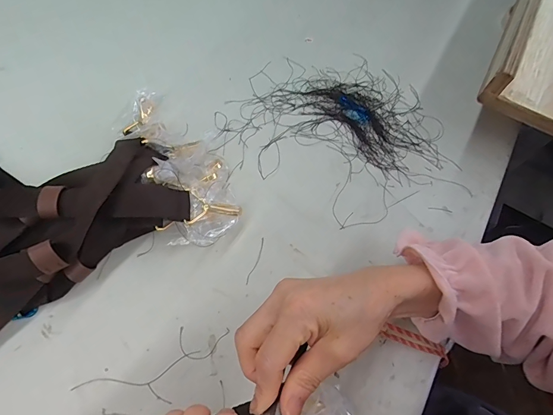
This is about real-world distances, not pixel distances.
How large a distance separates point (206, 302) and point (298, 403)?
0.164m

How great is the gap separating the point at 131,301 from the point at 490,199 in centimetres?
42.7

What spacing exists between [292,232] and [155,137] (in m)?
0.186

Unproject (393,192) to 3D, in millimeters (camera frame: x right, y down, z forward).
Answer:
(144, -19, 430)

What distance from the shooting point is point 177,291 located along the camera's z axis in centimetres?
35.9

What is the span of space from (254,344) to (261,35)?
49.5 centimetres

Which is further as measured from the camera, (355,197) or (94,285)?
(355,197)

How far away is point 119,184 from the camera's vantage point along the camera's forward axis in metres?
0.341

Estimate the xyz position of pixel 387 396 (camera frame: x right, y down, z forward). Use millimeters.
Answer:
(103, 175, 324)

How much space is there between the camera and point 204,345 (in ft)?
1.106

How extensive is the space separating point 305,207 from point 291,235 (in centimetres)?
4.1

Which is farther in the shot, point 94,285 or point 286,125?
point 286,125

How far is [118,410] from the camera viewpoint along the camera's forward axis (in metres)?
0.308

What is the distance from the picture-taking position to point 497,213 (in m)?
1.196

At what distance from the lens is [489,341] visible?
0.281m

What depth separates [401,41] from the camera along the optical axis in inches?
26.37

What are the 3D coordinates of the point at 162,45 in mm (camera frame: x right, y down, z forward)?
(-171, -244, 526)

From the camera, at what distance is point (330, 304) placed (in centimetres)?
22.1

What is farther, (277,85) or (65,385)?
(277,85)

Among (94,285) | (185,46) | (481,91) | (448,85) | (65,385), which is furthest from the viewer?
(448,85)

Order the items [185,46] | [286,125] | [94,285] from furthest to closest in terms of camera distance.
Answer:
[185,46] → [286,125] → [94,285]

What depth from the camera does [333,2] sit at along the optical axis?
1.974 ft
